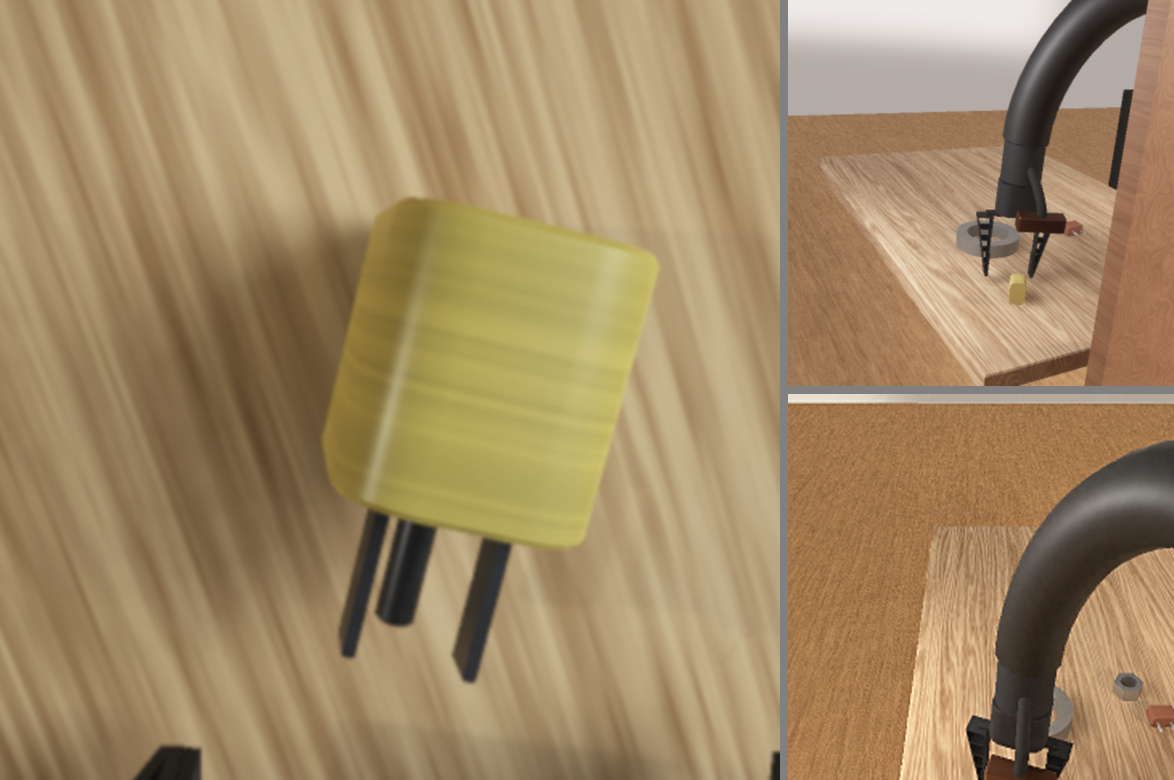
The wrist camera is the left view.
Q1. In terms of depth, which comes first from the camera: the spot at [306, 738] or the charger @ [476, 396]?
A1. The charger @ [476, 396] is nearer the lens.

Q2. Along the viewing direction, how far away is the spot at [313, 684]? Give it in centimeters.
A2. It's 12.2 cm away.

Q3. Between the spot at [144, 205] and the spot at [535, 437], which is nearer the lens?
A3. The spot at [535, 437] is closer.

